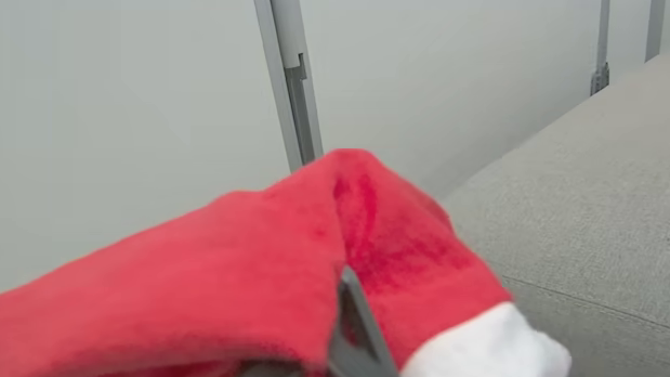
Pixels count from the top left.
Input: Compute the depth of pixel [149, 77] in camera coordinates.
A. 8.9in
B. 22.6in
C. 14.2in
D. 36.1in
Output: B.
Input: Find out if pixel [551, 76] is farther than 20in from the camera
A. Yes
B. No
Output: A.
Input: How much more depth does pixel [219, 125] have than pixel [589, 326]?
A. 4.6in
B. 9.1in
Output: B.
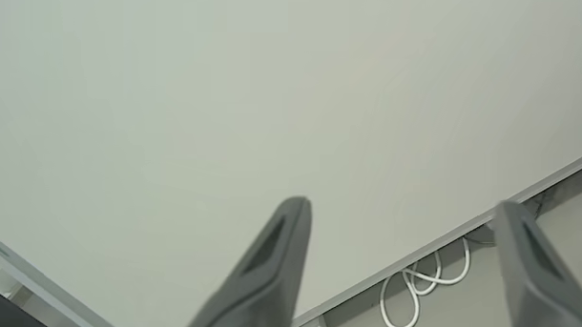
Input: Compute the depth of pixel [232, 91] in camera coordinates.
A. 27.3in
B. 42.9in
Output: A.
Input: Find out if pixel [148, 84] is farther than 18in from the camera
A. No
B. Yes
Output: B.
